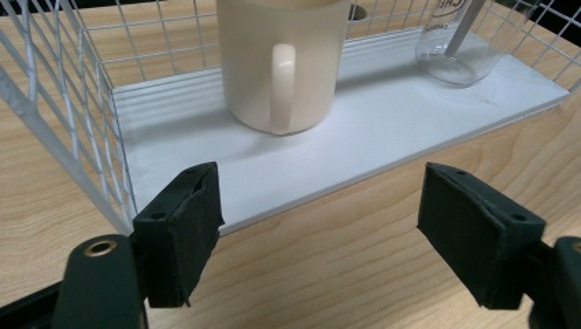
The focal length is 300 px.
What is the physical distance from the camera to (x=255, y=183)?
19.3 cm

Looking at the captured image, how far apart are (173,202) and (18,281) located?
152mm

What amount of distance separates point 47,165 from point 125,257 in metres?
0.20

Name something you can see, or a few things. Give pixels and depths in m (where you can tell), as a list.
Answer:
- cream mug (281, 62): 0.144 m
- clear glass (461, 43)

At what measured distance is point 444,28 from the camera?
24.3cm

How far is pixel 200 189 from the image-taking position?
0.09 metres

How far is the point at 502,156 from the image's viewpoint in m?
0.25

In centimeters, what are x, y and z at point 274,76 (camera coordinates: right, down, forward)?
(-0.8, -4.3, 14.4)

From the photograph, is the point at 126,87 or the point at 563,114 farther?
the point at 563,114

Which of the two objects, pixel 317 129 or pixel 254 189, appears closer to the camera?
pixel 254 189

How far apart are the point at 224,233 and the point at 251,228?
1.9cm

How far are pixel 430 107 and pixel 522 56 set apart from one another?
204 millimetres

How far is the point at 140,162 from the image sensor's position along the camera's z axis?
0.20 metres

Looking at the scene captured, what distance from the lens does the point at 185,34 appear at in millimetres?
318

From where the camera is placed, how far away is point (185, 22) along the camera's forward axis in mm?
333

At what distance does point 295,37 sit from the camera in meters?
0.16

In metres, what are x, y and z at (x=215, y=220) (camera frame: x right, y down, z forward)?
(-0.024, 0.018, 0.096)

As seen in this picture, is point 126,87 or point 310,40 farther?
point 126,87
